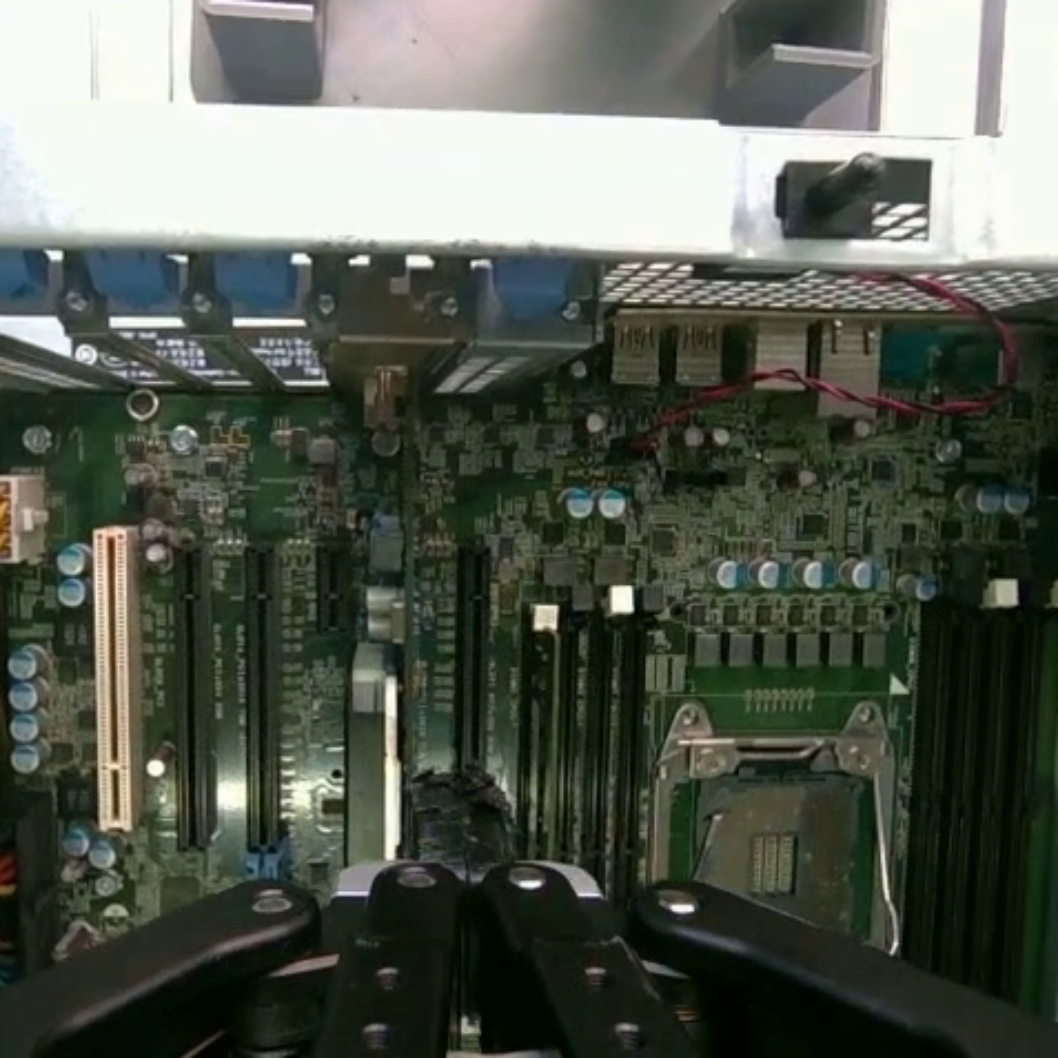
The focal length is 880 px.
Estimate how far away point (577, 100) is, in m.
0.266
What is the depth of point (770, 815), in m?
0.267
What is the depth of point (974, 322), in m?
0.236
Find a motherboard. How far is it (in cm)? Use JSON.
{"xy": [293, 613], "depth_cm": 25.7}
